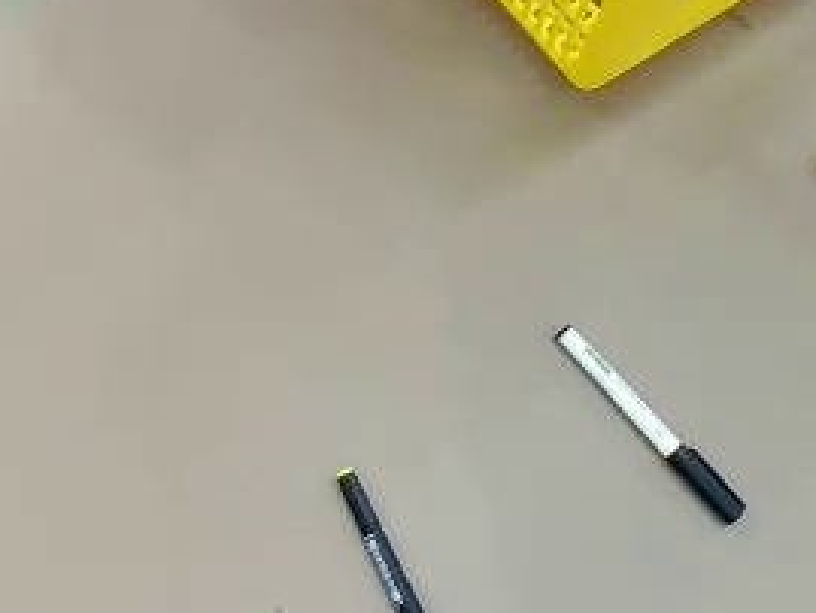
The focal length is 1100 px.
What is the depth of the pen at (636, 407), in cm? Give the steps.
True span ≈ 13.7 cm
Endpoints: (563, 328), (738, 518)
Span in the image = sqrt((738 - 563)^2 + (518 - 328)^2) = 258 px
Distance from the camera = focal length * true span / span in the image = 1100 * 13.7 / 258 = 58.4 cm
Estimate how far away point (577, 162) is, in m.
0.628
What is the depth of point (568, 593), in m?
0.533
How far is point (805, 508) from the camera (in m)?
0.585
